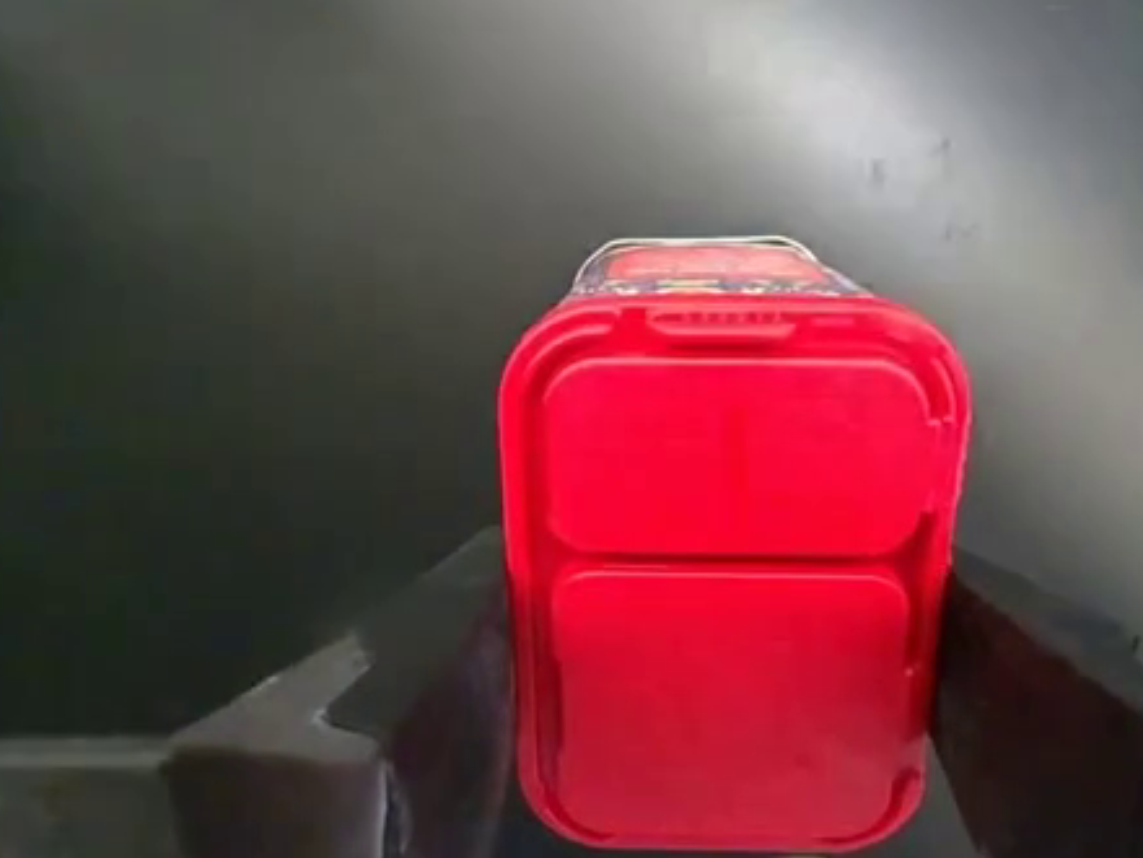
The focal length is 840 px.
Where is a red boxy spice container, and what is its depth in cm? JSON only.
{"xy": [737, 400], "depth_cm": 8.3}
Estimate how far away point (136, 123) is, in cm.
29.4
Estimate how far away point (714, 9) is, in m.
0.252
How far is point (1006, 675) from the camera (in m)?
0.079
